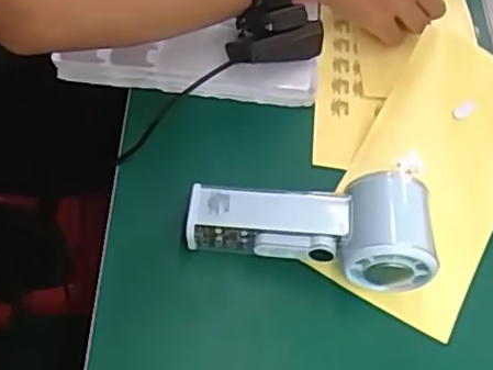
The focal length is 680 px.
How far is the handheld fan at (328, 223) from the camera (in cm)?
42.8
